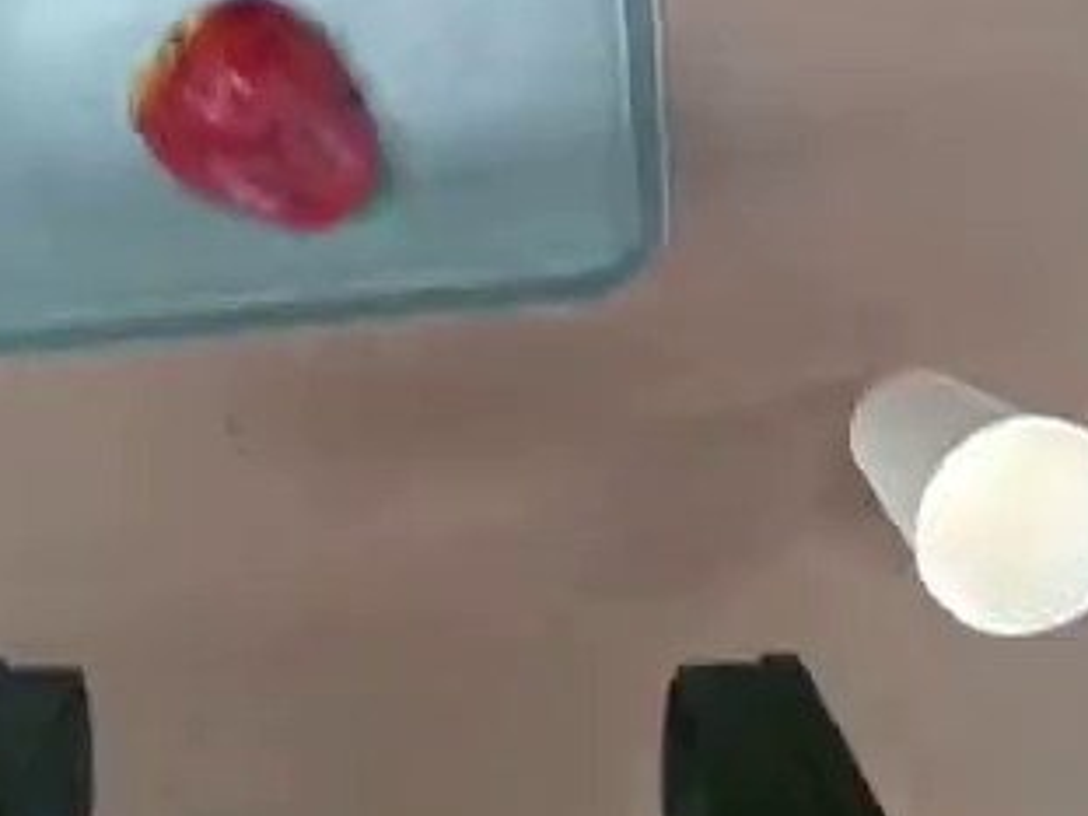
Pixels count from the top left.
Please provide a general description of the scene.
A red, rounded object with a yellowish end rests in a pale blue-grey tray at the upper left of a brownish surface. A white cylindrical object stands at the right, and two dark gripper fingers appear along the bottom edge.
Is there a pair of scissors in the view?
No, there is not.
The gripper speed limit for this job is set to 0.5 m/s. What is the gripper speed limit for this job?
The gripper speed limit is 0.5 m/s.
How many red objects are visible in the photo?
There is one red object visible.
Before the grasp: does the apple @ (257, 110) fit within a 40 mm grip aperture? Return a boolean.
false
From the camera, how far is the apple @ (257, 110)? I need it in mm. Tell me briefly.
457 mm or so.
